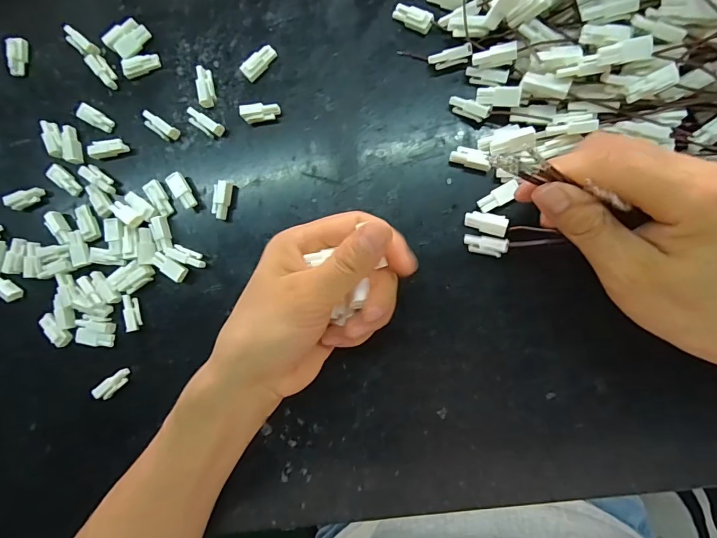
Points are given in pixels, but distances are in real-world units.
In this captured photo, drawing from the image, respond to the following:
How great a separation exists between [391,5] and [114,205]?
22.7 cm

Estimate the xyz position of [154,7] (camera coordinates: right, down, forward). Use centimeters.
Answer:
(-14.5, -18.6, 29.7)

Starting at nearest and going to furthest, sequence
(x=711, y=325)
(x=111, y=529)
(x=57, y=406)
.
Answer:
1. (x=711, y=325)
2. (x=111, y=529)
3. (x=57, y=406)

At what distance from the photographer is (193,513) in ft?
0.82

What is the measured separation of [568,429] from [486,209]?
0.467ft

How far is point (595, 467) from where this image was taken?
0.817 feet

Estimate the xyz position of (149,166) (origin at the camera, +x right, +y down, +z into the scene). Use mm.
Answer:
(-146, -71, 290)

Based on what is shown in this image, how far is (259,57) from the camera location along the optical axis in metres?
0.28

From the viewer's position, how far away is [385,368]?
0.27m

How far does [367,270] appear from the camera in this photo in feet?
0.67

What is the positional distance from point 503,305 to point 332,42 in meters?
0.20

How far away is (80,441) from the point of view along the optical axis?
0.30 m

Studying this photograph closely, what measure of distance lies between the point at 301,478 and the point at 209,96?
0.852 ft

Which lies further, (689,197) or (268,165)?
(268,165)

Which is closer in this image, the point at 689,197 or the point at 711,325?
the point at 689,197

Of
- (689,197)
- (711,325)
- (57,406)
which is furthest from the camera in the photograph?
(57,406)

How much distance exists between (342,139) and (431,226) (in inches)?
3.20

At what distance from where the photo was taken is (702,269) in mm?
178

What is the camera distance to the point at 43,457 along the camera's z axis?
30.6 cm

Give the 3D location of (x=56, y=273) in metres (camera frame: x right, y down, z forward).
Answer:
(-0.210, 0.003, 0.287)

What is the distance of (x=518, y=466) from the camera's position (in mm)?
254

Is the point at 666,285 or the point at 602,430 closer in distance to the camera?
the point at 666,285

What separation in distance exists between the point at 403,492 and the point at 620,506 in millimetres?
274
